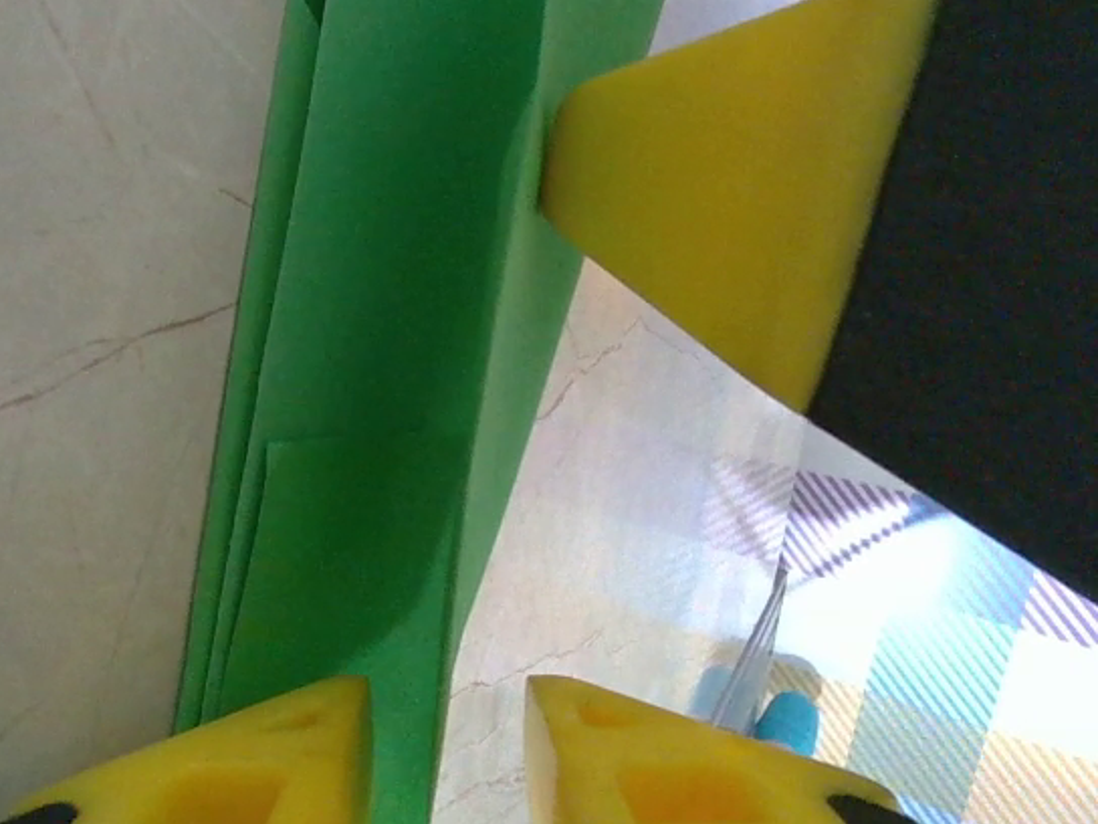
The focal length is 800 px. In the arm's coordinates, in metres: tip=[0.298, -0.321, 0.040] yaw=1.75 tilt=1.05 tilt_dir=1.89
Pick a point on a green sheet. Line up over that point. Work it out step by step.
Green sheet: pixel (408, 283)
Spot straight below the gripper: (412, 705)
Offset right in the image ≈ 0.011 m
Offset up in the image ≈ 0.049 m
Image right, in the arm's axes = (cos(yaw), sin(yaw)) = (cos(1.75), sin(1.75)) = (-0.178, 0.984)
Image up, in the arm's axes = (-sin(yaw), cos(yaw)) = (-0.984, -0.178)
Move = offset right · image right + offset up · image up = 0.011 · (-0.178, 0.984) + 0.049 · (-0.984, -0.178) = (-0.050, 0.002) m
Goal = tip + move = (0.298, -0.321) + (-0.050, 0.002) = (0.248, -0.319) m
Length of the move = √((-0.050)² + 0.002²) = 0.050 m
Lined up before the move (within 0.02 m)? 0.050 ≥ 0.02, so no
